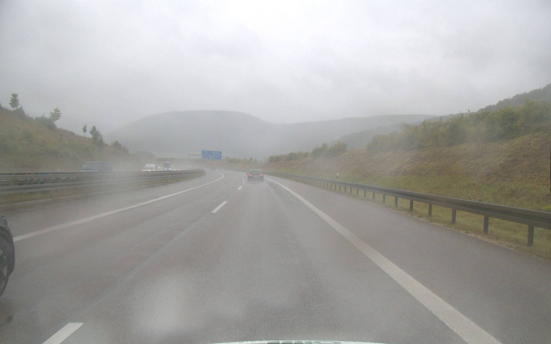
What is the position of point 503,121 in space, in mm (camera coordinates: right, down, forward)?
(12585, -2585, 26142)

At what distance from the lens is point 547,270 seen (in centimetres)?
720

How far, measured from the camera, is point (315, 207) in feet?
61.5

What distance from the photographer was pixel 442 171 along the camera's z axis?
2790 centimetres

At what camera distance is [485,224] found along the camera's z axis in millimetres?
14386

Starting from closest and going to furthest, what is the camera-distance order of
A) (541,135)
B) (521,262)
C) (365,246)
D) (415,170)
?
(521,262) → (365,246) → (541,135) → (415,170)

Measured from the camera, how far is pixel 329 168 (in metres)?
70.9

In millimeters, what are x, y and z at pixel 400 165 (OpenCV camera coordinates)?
(9969, -260, 38247)

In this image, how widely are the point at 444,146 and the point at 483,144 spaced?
25.2ft

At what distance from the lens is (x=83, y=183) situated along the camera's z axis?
26.1m

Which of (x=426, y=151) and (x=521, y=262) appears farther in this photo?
(x=426, y=151)

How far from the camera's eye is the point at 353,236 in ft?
35.2

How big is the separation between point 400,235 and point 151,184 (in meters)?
35.0

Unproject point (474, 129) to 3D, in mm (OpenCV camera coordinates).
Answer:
(12833, -2487, 30601)

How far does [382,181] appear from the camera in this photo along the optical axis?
36.5m

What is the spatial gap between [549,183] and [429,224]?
6986 mm

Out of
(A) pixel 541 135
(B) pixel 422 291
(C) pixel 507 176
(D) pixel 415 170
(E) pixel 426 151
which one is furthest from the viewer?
(E) pixel 426 151

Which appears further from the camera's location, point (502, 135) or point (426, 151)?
point (426, 151)

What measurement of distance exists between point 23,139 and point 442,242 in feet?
275

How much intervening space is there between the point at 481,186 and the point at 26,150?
237 ft

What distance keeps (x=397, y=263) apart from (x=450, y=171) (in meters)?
20.6

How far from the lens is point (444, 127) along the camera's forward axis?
36.4 meters

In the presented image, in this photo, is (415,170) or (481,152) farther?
(415,170)
